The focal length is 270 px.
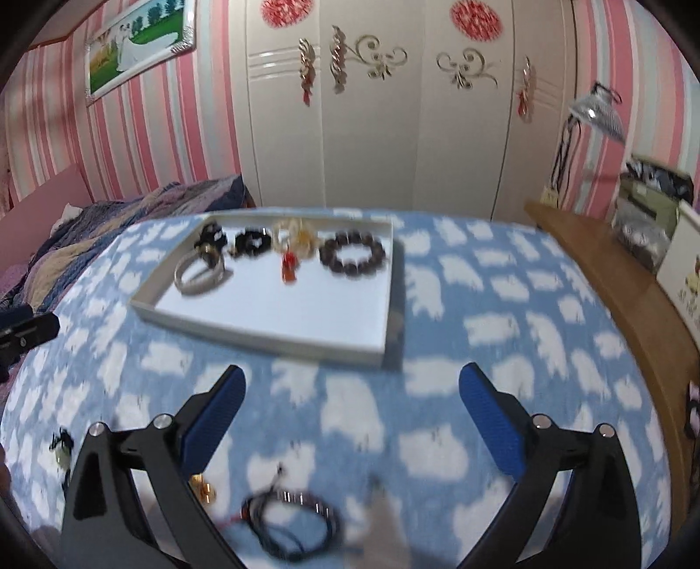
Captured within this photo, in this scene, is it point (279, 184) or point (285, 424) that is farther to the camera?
point (279, 184)

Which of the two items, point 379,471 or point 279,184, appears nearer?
point 379,471

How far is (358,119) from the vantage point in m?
0.941

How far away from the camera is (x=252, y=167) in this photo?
1.089m

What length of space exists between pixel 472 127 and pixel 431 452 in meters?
1.170

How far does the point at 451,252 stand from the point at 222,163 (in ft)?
5.987

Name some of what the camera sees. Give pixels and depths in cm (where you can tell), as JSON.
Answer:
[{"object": "wooden desk", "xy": [613, 285]}, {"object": "dark bead bracelet", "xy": [352, 254]}, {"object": "white-strap watch", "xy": [199, 274]}, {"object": "black cord bracelet", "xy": [293, 521]}, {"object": "white tray", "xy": [263, 326]}, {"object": "red tassel", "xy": [289, 268], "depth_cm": 35.5}]

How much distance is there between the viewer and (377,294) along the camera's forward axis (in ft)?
1.080

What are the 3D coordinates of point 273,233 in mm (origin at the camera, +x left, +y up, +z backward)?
(120, 84, -402)

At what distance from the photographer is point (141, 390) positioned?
0.698ft

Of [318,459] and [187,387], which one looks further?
[187,387]

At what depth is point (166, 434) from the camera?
2.22 inches

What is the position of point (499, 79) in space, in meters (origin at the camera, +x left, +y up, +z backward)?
(-0.620, 0.865, -0.733)

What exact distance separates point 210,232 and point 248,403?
27.2 cm

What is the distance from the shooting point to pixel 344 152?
104.0cm

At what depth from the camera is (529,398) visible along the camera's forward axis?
0.699 feet

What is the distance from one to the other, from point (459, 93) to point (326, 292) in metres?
1.046

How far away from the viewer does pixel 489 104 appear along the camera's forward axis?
822mm
